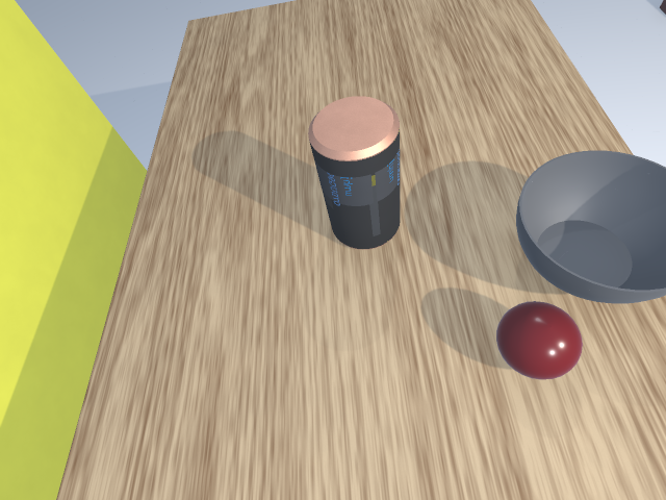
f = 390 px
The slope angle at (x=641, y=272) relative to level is 47°.
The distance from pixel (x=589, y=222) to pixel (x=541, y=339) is 5.8 inches.
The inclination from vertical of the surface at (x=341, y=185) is 0°.
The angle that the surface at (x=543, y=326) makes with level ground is 7°.
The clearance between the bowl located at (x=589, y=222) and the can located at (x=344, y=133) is 3.6 inches.
